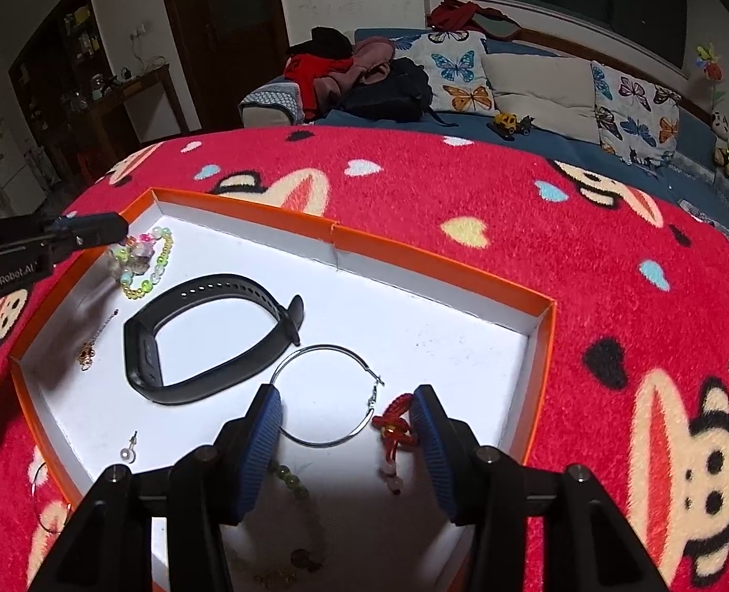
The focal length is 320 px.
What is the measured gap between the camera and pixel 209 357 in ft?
0.491

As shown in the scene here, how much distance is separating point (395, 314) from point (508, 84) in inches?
60.66

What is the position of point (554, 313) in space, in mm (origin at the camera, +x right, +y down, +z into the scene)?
(82, 7, 121)

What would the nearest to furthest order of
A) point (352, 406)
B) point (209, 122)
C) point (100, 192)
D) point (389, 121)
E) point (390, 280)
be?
point (352, 406), point (390, 280), point (100, 192), point (389, 121), point (209, 122)

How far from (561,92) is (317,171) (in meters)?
1.515

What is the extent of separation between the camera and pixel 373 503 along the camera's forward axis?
0.106 m

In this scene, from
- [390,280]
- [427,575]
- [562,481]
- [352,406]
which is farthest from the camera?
[390,280]

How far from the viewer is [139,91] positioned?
4.767 ft

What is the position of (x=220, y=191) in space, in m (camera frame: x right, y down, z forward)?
(-0.129, -0.096, 0.258)

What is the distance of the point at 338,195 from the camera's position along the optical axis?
0.233 metres

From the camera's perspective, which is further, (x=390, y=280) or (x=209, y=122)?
(x=209, y=122)

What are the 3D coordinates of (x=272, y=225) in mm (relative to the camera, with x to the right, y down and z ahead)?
(-55, -43, 184)

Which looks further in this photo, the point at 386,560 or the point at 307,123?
the point at 307,123

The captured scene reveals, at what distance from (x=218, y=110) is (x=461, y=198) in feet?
8.130

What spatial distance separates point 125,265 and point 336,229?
160mm

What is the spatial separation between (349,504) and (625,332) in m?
0.179

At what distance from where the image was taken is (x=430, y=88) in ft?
3.627

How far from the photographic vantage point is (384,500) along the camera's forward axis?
10.6 cm

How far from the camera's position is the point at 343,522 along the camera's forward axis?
101 mm

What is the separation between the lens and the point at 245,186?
0.844 feet

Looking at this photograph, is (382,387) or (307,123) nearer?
(382,387)

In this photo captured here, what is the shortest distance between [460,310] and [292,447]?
0.104 m

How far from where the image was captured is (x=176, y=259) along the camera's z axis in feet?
0.655
